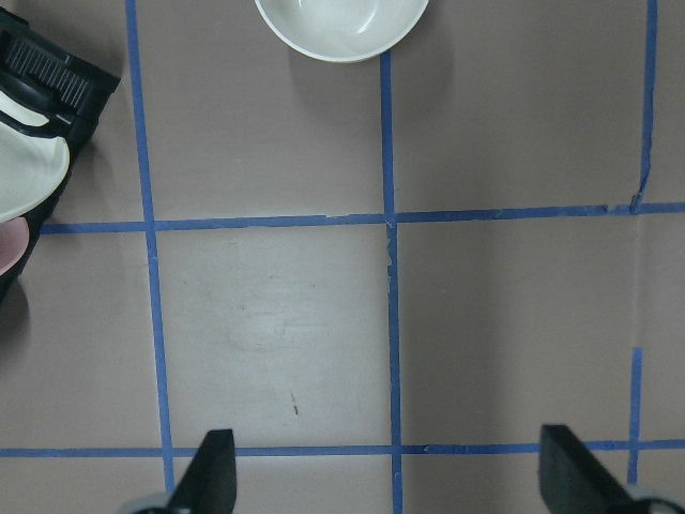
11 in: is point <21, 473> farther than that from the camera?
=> yes
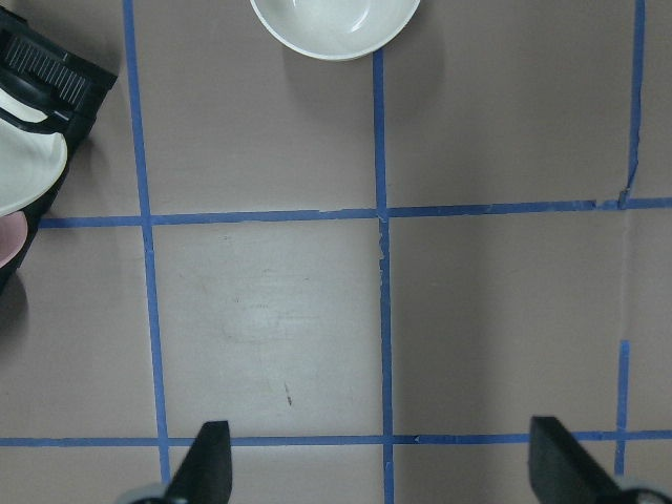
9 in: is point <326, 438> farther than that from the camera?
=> yes
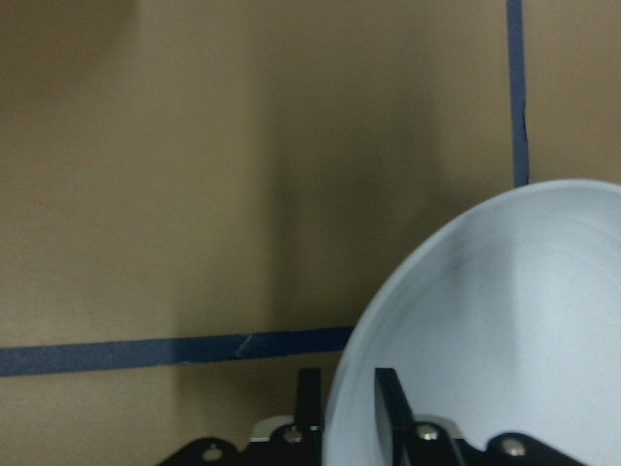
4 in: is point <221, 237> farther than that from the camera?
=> yes
